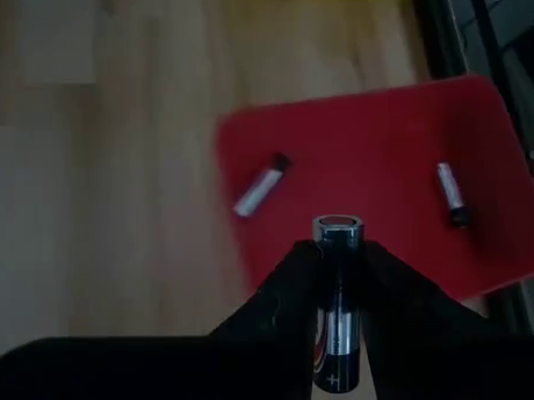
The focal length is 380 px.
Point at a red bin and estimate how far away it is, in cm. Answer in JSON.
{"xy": [388, 186], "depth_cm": 27.5}
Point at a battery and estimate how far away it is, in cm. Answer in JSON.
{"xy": [337, 286], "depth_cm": 9.4}
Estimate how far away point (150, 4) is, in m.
0.255
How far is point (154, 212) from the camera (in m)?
0.227
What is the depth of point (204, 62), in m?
0.257
